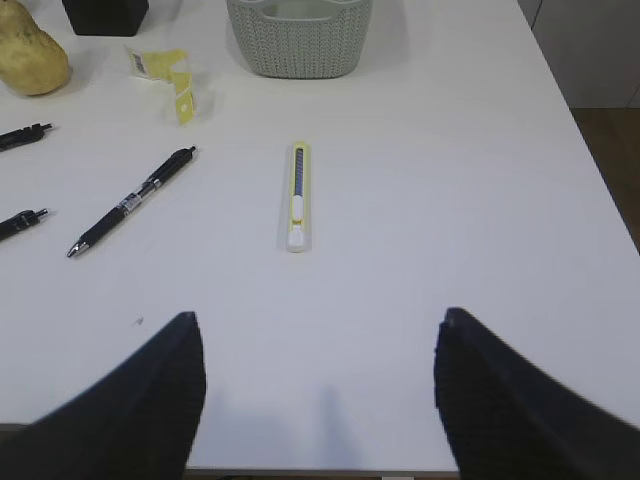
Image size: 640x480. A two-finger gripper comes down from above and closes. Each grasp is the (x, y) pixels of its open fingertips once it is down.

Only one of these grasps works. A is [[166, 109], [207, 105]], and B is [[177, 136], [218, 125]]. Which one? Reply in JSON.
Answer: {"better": "A", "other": "misses"}

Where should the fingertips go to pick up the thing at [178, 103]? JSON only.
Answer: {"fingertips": [[167, 108], [207, 102]]}

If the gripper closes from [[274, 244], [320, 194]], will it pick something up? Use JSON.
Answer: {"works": false, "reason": "slips"}

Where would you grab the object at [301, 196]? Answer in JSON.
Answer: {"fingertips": [[277, 195], [318, 194]]}

